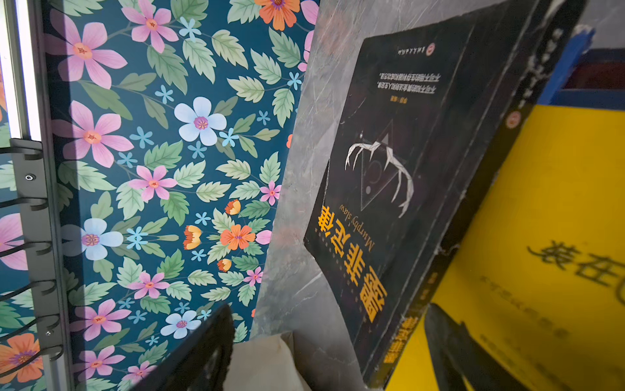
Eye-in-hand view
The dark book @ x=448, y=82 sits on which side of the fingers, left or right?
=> Right.
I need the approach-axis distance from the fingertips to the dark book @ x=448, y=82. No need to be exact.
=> Approx. 0.06 meters.
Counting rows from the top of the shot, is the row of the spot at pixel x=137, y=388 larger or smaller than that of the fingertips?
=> Larger.
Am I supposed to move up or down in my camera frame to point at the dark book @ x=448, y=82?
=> Up.
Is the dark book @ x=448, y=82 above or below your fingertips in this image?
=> Above.
